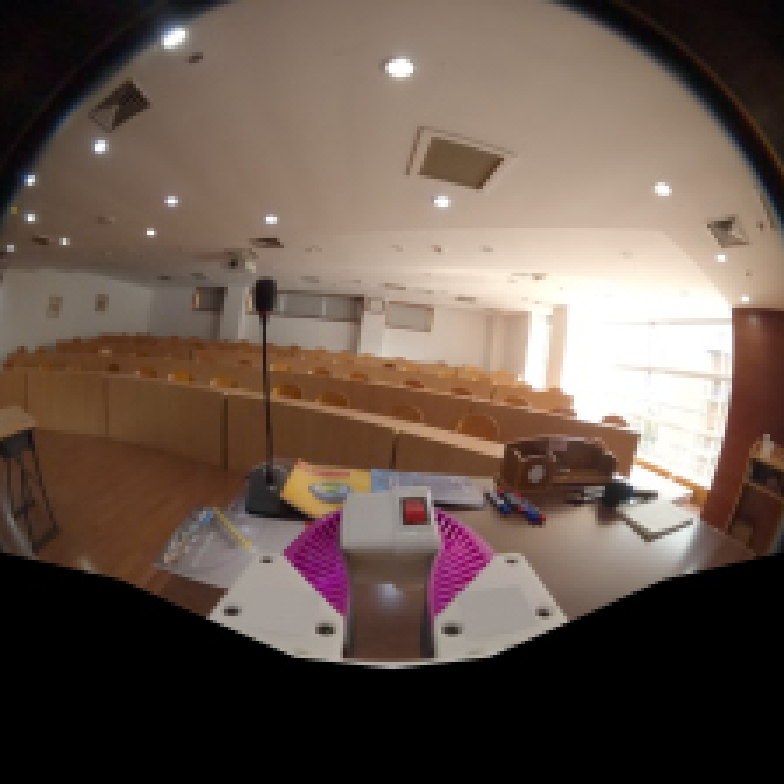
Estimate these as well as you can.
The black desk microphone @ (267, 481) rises 39.9 cm from the tabletop.
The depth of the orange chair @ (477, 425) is 278.6 cm.
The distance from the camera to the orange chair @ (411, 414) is 291.9 cm.
